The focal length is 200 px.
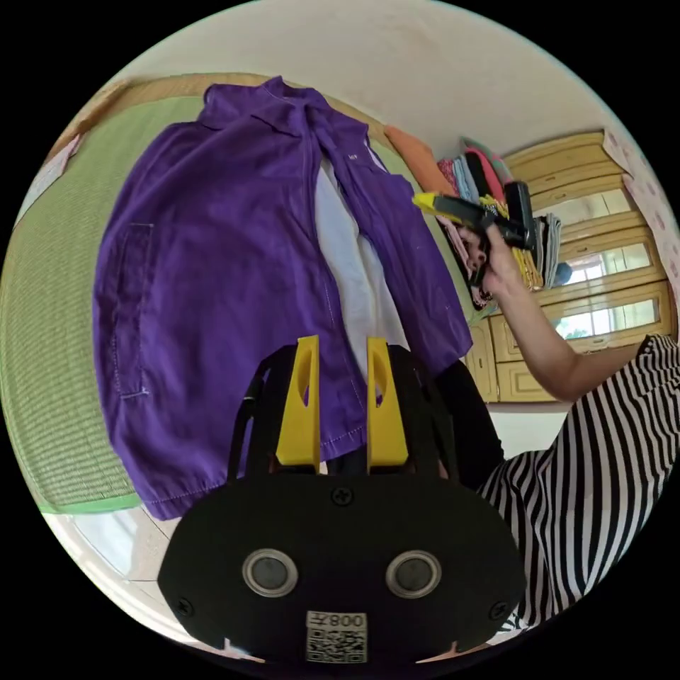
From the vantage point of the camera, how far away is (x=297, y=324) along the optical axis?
22.1 cm

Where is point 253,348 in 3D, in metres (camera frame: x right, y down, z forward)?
(-0.092, 0.002, 0.193)

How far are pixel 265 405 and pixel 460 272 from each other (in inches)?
31.10

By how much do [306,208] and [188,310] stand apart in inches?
8.17

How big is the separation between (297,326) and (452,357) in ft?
1.232

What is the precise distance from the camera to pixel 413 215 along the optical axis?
1.482ft

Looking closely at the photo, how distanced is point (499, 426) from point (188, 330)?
6.742 ft

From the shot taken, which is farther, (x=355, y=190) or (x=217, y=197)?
(x=355, y=190)

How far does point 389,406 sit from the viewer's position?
0.263 feet

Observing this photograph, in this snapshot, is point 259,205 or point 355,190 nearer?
point 259,205

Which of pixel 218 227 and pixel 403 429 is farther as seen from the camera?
pixel 218 227

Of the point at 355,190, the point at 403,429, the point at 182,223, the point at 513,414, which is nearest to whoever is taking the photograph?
the point at 403,429

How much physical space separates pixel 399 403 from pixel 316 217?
27.9 centimetres

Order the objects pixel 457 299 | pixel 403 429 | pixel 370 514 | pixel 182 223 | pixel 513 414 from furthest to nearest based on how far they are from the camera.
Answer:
pixel 513 414, pixel 457 299, pixel 182 223, pixel 403 429, pixel 370 514

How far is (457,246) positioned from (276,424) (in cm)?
82.0

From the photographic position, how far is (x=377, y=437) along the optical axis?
6.9 cm

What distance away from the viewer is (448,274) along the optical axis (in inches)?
19.72

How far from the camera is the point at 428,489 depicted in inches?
1.84

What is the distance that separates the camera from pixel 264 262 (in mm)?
211

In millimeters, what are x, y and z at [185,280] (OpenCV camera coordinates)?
(-163, -68, 161)

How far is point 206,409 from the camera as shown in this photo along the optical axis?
0.528 ft

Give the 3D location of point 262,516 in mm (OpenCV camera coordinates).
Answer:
(-22, 47, 40)

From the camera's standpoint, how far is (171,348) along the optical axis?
0.149 meters
